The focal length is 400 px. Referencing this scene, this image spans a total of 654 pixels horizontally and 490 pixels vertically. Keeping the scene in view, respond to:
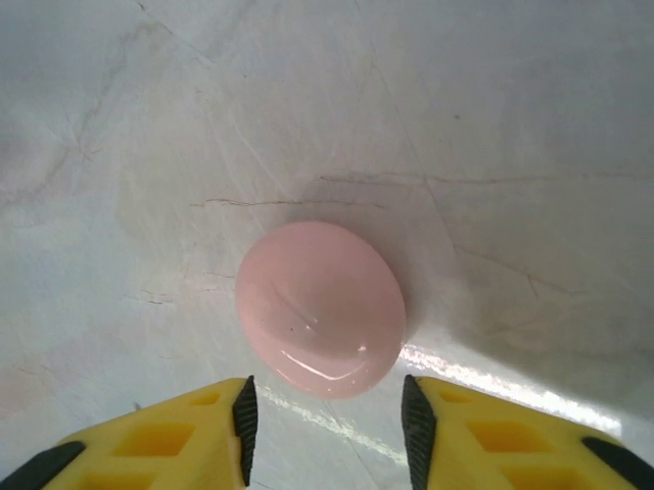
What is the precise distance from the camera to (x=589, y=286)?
0.084 meters

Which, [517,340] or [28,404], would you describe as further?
[28,404]

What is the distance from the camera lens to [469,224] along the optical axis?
0.093 m

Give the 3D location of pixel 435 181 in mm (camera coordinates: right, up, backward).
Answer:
(27, 15, -94)

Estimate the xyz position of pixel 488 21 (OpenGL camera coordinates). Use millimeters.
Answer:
(33, 45, -80)

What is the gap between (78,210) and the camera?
182 mm

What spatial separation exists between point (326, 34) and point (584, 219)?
0.237ft

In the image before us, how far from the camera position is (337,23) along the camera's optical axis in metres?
0.096

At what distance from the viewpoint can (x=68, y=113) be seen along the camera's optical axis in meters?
0.164

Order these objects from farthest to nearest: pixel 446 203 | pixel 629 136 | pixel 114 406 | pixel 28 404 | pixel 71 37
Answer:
pixel 28 404 > pixel 114 406 > pixel 71 37 > pixel 446 203 > pixel 629 136

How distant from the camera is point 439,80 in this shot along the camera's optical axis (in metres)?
0.088

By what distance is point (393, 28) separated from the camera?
89 millimetres

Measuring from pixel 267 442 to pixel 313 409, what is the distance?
0.034 meters

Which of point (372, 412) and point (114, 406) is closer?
point (372, 412)

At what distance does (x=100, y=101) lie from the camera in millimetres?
152

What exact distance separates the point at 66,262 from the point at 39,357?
10.4cm

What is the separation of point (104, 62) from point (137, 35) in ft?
0.071
